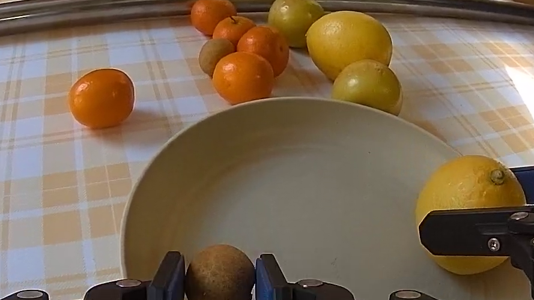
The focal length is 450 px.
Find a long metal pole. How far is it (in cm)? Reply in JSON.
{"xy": [104, 9], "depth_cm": 35.9}
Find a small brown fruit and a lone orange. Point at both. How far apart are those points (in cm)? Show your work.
Small brown fruit: pixel (218, 282), depth ≈ 13.4 cm
Lone orange: pixel (101, 98), depth ≈ 24.9 cm
Offset across the image ≈ 9.7 cm
Depth offset = 24.9 - 13.4 = 11.5 cm
Total distance = √(offset across the image² + depth offset²) = √(9.7² + 11.5²) = 15.0 cm
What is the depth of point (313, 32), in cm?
30.8
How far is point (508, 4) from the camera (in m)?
0.452
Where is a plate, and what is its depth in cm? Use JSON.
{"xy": [285, 164], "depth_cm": 24.3}
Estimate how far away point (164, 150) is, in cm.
21.5
